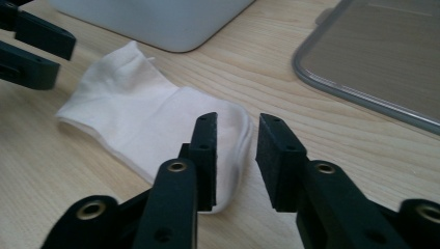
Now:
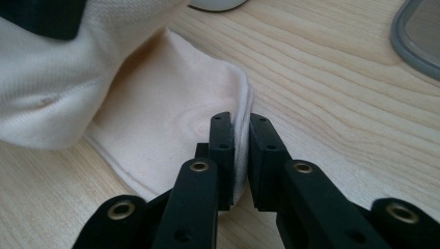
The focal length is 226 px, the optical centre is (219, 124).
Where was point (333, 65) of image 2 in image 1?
[254, 83]
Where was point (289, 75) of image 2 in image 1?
[224, 90]
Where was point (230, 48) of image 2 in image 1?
[188, 75]
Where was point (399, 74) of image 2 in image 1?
[294, 86]
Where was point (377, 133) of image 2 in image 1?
hidden
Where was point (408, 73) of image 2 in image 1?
[300, 85]
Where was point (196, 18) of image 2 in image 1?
[166, 57]
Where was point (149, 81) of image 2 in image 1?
[131, 98]
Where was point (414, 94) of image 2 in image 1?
[302, 98]
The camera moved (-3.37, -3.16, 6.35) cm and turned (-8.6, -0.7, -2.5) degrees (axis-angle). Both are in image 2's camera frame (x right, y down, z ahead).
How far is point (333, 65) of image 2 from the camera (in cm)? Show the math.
Match in image 1: (254, 83)
Lens distortion: small
Corrected for the turn = (254, 83) rotated by (8.6, 0.7, 2.5) degrees = (261, 48)
Disparity in x = 261 - 333 = -72 px
Pixels from centre = 261 - 219 = 42 px
Depth = (focal length * move right - pixels from centre * move ahead) / disparity = (226 * (-3.37) - 42 * 6.35) / (-72) = (-761.62 - 266.7) / (-72) = -1028.32 / (-72) = 14.3 cm
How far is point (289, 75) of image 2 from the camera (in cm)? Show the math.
Match in image 1: (224, 90)
Lens distortion: small
Corrected for the turn = (224, 90) rotated by (8.6, 0.7, 2.5) degrees = (229, 55)
Disparity in x = 229 - 289 = -60 px
Pixels from centre = 229 - 219 = 10 px
Depth = (focal length * move right - pixels from centre * move ahead) / disparity = (226 * (-3.37) - 10 * 6.35) / (-60) = (-761.62 - 63.5) / (-60) = -825.12 / (-60) = 13.8 cm
